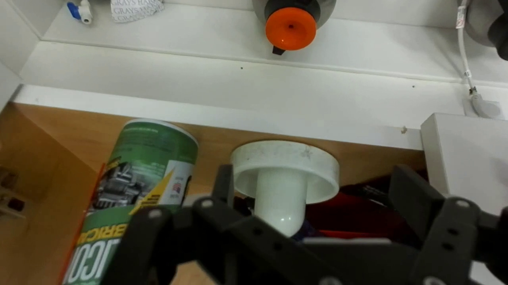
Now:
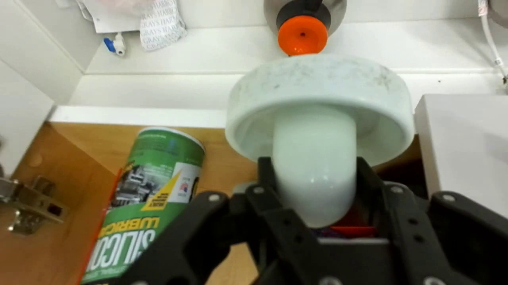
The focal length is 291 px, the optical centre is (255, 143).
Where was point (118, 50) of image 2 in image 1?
[84, 18]
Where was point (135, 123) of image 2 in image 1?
[121, 113]
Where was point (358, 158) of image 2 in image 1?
moved
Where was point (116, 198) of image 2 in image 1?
[98, 198]
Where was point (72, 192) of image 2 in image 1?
[36, 183]
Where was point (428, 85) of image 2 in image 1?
[404, 90]
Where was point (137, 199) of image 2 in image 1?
[124, 201]
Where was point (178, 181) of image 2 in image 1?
[171, 181]
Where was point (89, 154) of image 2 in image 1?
[58, 140]
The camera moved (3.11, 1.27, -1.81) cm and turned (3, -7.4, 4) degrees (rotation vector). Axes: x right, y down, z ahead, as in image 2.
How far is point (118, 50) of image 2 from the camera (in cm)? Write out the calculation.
Same point in image 1: (84, 18)
Lens distortion: small
Without the rotation = (84, 18) rotated by (-3, 7.4, -4) degrees = (127, 53)
Disparity in x = 127 − 118 = 9 px, too small to triangulate
Estimated depth ≈ 73.2 cm
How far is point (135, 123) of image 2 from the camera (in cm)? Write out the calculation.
Same point in image 1: (121, 113)
Lens distortion: small
Without the rotation = (121, 113) rotated by (-3, 7.4, -4) degrees = (163, 137)
Disparity in x = 163 − 135 = 28 px
Pixels from centre = 163 − 255 = -92 px
Depth = (focal length × move right − pixels from centre × move ahead) / disparity = (291 × 3.11 − (-92) × (-1.81)) / 28 = (905.01 − 166.52) / 28 = 738.49 / 28 = 26.4 cm
